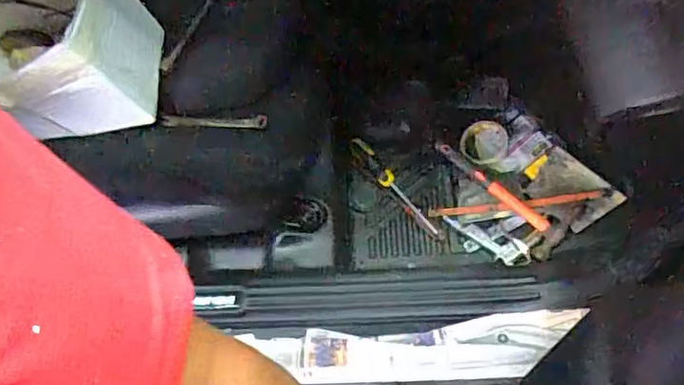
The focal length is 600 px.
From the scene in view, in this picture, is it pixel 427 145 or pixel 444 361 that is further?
pixel 427 145

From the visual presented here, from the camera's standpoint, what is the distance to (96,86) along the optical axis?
0.700 metres

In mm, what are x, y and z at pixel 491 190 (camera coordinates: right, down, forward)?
(269, -4, 1061)

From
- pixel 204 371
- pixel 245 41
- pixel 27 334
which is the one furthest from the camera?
pixel 245 41

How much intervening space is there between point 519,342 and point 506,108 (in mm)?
430

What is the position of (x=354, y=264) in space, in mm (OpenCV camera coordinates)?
(23, 125, 1037)

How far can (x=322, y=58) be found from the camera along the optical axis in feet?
3.147

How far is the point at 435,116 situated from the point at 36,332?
3.216 ft

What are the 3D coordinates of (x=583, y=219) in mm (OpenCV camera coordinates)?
(409, 45, 998)

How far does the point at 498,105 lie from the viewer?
3.602 feet

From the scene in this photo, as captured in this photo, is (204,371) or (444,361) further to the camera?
(444,361)

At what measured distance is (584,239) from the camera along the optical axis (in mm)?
990

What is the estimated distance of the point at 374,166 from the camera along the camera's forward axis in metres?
1.088

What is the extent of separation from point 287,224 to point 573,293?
45.8 cm

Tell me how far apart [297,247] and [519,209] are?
39.3 cm

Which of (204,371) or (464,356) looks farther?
(464,356)

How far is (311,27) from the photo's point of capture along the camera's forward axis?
2.853 feet

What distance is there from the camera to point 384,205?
1.072 metres

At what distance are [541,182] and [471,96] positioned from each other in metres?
0.202

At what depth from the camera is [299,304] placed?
94.7 cm

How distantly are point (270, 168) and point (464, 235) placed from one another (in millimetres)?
365

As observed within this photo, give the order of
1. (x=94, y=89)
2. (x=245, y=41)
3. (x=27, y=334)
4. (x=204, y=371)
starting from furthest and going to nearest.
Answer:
(x=245, y=41), (x=94, y=89), (x=204, y=371), (x=27, y=334)

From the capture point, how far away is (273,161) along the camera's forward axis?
3.049 ft
